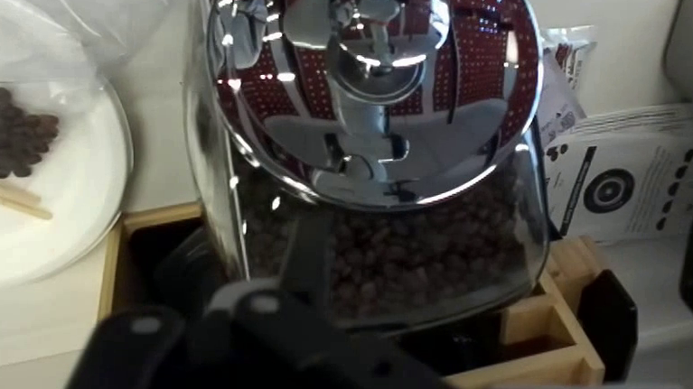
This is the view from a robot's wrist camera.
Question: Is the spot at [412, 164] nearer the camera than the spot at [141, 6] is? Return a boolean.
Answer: true

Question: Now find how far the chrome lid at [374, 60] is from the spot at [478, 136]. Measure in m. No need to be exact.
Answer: roughly 0.05m

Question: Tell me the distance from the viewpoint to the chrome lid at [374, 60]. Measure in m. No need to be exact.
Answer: roughly 0.23m

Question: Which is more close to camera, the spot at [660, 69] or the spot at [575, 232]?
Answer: the spot at [660, 69]

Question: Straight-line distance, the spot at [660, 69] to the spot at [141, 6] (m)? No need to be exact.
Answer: roughly 0.35m

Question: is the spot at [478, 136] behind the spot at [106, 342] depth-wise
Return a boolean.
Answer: true

